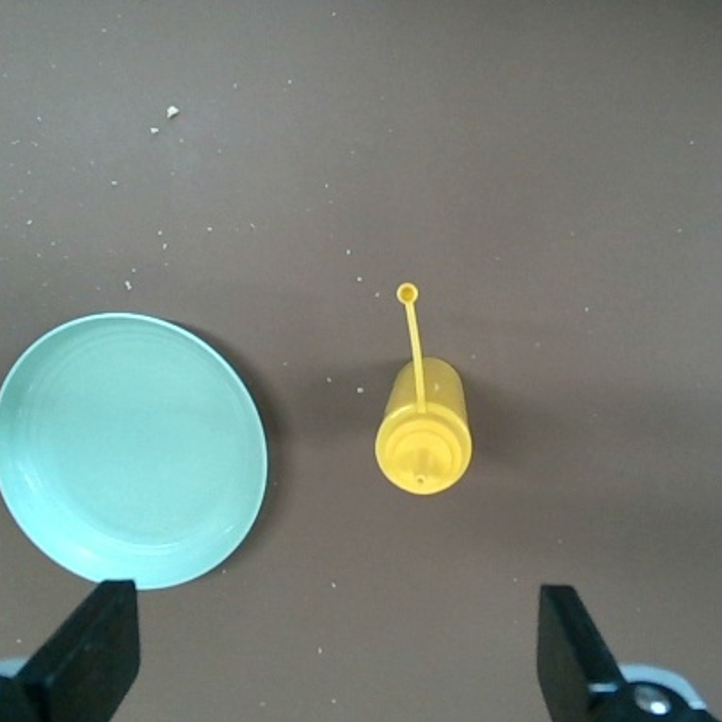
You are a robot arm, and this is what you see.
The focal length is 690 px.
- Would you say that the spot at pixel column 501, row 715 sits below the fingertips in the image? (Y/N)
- Y
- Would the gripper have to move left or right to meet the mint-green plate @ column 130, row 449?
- Left
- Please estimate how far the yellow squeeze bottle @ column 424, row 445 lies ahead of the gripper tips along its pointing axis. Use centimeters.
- Roughly 17cm
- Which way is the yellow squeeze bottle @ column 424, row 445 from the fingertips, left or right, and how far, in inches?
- 1in right
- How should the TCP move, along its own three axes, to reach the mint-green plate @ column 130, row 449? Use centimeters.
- 17cm left, then 5cm down, then 33cm forward
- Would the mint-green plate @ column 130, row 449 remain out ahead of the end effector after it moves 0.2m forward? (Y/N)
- Y
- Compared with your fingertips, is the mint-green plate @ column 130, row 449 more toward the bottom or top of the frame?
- Top
